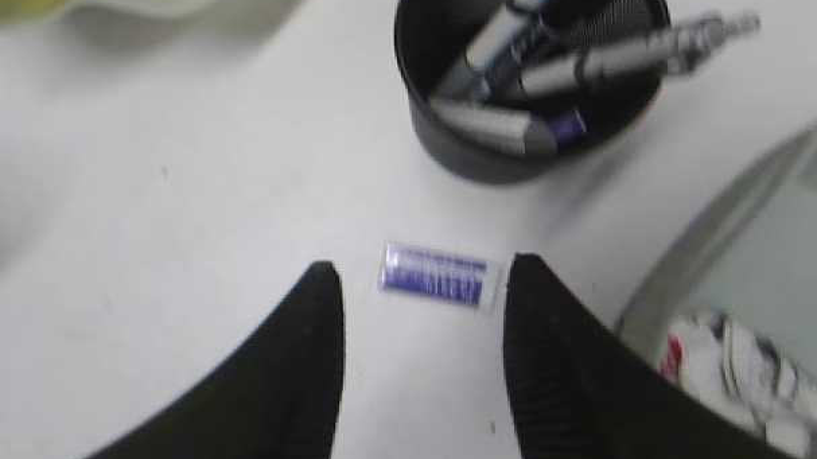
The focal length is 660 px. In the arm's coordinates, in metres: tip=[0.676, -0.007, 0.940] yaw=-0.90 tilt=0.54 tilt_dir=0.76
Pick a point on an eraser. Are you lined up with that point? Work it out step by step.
Eraser: at (439, 273)
Going straight down, the gripper lands at: (439, 275)
Error right in the picture ≈ 0.000 m
Error up in the picture ≈ 0.000 m
Picture right, in the arm's axes = (cos(yaw), sin(yaw)) = (cos(-0.90), sin(-0.90)) = (0.622, -0.783)
Picture up, in the arm's axes = (-sin(yaw), cos(yaw)) = (0.783, 0.622)
Move = error right × picture right + error up × picture up = 0.000 × (0.622, -0.783) + 0.000 × (0.783, 0.622) = (0.000, 0.000) m
Goal = tip + move = (0.676, -0.007) + (0.000, 0.000) = (0.676, -0.007) m
Length of the move = √(0.000² + 0.000²) = 0.000 m
Lined up (within 0.02 m)? 0.000 < 0.02, so yes
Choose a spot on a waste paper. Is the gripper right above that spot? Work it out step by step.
Waste paper: at (735, 378)
Going straight down, the gripper lands at: (439, 275)
Error right in the picture ≈ 0.110 m
Error up in the picture ≈ -0.037 m
Picture right, in the arm's axes = (cos(yaw), sin(yaw)) = (cos(-0.90), sin(-0.90)) = (0.622, -0.783)
Picture up, in the arm's axes = (-sin(yaw), cos(yaw)) = (0.783, 0.622)
Move = error right × picture right + error up × picture up = 0.110 × (0.622, -0.783) + (-0.037) × (0.783, 0.622) = (0.039, -0.109) m
Goal = tip + move = (0.676, -0.007) + (0.039, -0.109) = (0.715, -0.116) m
Length of the move = √(0.039² + (-0.109)²) = 0.116 m
Lined up (within 0.02 m)? 0.116 ≥ 0.02, so no
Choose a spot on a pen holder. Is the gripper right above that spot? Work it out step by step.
Pen holder: at (533, 49)
Going straight down, the gripper lands at: (439, 275)
Error right in the picture ≈ 0.032 m
Error up in the picture ≈ 0.076 m
Picture right, in the arm's axes = (cos(yaw), sin(yaw)) = (cos(-0.90), sin(-0.90)) = (0.622, -0.783)
Picture up, in the arm's axes = (-sin(yaw), cos(yaw)) = (0.783, 0.622)
Move = error right × picture right + error up × picture up = 0.032 × (0.622, -0.783) + 0.076 × (0.783, 0.622) = (0.079, 0.022) m
Goal = tip + move = (0.676, -0.007) + (0.079, 0.022) = (0.755, 0.015) m
Length of the move = √(0.079² + 0.022²) = 0.082 m
Lined up (within 0.02 m)? 0.082 ≥ 0.02, so no
